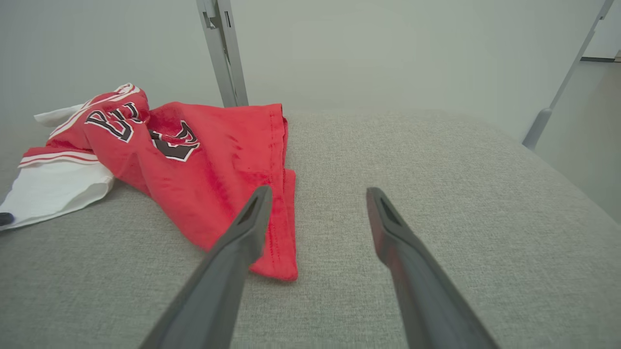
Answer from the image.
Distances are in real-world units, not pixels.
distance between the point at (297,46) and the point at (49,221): 60.2 centimetres
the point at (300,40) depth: 62.1 centimetres
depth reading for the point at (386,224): 8.4 centimetres
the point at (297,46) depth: 62.8 centimetres
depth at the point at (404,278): 7.0 centimetres
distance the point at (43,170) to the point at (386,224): 39.8 centimetres
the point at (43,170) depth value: 27.4 centimetres
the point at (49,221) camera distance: 21.6 centimetres
